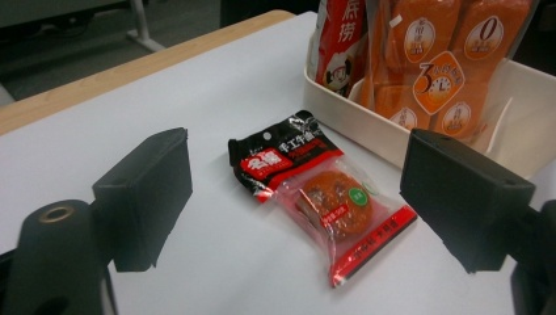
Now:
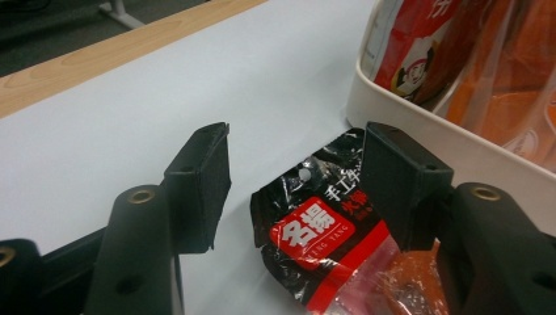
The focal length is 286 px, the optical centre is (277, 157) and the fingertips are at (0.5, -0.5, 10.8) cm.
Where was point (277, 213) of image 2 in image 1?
[246, 154]
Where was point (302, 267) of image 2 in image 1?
[256, 178]
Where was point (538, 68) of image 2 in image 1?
[398, 71]
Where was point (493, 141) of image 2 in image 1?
[384, 115]
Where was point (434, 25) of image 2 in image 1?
[345, 45]
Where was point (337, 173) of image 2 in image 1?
[288, 137]
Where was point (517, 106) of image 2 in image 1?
[395, 94]
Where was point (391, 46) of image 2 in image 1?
[320, 58]
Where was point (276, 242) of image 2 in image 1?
[243, 166]
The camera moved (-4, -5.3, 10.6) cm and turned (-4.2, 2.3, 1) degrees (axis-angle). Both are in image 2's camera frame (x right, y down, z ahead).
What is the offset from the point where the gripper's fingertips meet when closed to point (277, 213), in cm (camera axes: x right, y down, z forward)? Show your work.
In image 1: (246, 154)
Lens distortion: small
Corrected for the turn = (246, 154) rotated by (4.2, -2.3, -1) degrees = (234, 134)
Parallax in y = 134 - 213 = -79 px
Pixels from centre = 134 - 157 = -23 px
Depth = (focal length * move down - pixels from centre * move ahead) / parallax = (286 * (-5.3) - (-23) * 10.6) / (-79) = (-1515.8 - (-243.8)) / (-79) = -1272 / (-79) = 16.1 cm
Right of the camera = (x - centre x) * depth / focal length = (277 - 277) * 16.1 / 286 = 0.0 cm
Down from the camera = (y - centre y) * depth / focal length = (213 - 157) * 16.1 / 286 = 3.2 cm
Offset = (right, down, depth) - fingertips = (0.0, 3.2, 16.1) - (0.5, -0.5, 10.8) = (-0.5, 3.7, 5.3) cm
Between the fingers? no
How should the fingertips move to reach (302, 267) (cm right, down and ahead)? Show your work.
In image 1: (256, 178)
Lens distortion: small
Corrected for the turn = (256, 178) rotated by (4.2, -2.3, -1) degrees = (245, 157)
Parallax in y = 157 - 267 = -110 px
Pixels from centre = 157 - 157 = 0 px
Depth = (focal length * move down - pixels from centre * move ahead) / parallax = (286 * (-5.3) - 0 * 10.6) / (-110) = (-1515.8 - 0) / (-110) = -1515.8 / (-110) = 13.8 cm
Right of the camera = (x - centre x) * depth / focal length = (302 - 277) * 13.8 / 286 = 1.2 cm
Down from the camera = (y - centre y) * depth / focal length = (267 - 157) * 13.8 / 286 = 5.3 cm
Offset = (right, down, depth) - fingertips = (1.2, 5.3, 13.8) - (0.5, -0.5, 10.8) = (0.7, 5.8, 3.0) cm
Between the fingers? no
